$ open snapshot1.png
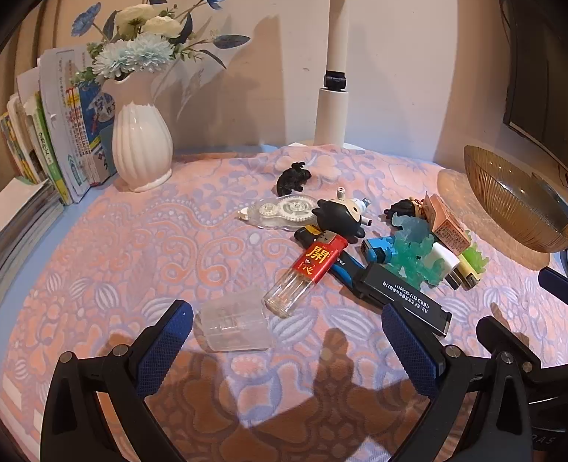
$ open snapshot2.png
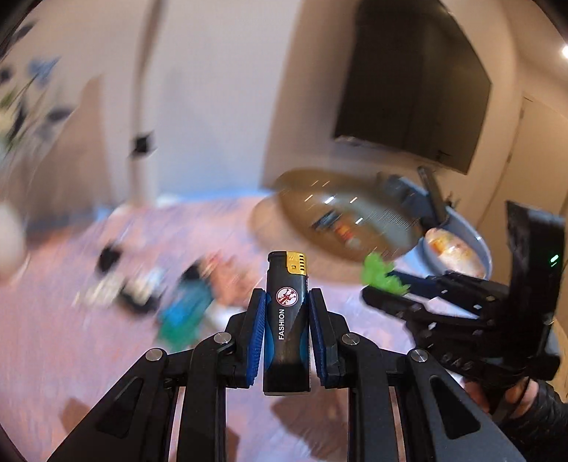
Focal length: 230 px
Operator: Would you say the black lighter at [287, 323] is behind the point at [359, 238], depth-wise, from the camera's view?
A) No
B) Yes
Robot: A)
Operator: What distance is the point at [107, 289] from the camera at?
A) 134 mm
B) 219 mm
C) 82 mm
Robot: B)
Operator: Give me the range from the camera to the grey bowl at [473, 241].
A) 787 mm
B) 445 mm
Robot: B)
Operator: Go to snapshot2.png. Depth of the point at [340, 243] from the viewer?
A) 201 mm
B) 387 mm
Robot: B)
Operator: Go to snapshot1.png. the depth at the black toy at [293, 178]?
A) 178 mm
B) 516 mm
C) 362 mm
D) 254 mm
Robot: D)
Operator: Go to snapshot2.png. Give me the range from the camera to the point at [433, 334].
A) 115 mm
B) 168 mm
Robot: A)
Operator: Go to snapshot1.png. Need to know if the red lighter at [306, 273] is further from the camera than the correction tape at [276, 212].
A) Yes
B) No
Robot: B)
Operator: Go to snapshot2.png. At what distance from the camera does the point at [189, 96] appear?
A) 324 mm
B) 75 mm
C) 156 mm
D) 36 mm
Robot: A)
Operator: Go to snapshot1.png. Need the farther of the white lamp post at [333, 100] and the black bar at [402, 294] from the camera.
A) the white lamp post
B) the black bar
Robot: A)
